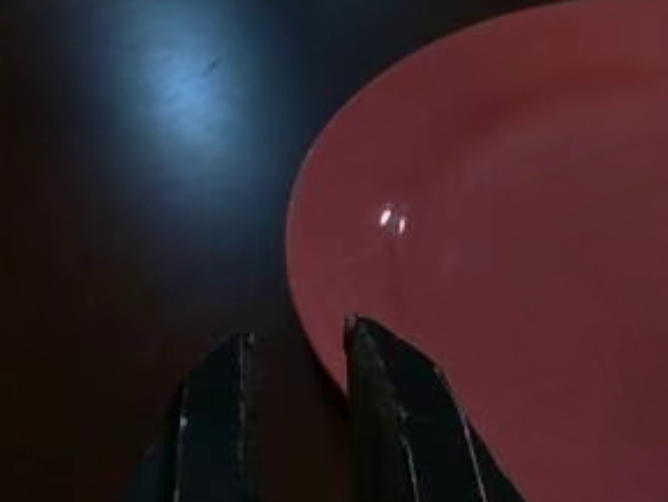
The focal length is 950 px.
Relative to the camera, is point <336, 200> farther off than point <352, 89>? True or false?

false

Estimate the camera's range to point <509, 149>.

30.0 centimeters

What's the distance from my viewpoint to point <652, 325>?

24.9 centimeters

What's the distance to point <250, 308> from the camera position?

27.4 centimeters

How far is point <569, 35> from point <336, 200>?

10.3 centimeters

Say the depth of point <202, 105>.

35.6 centimeters

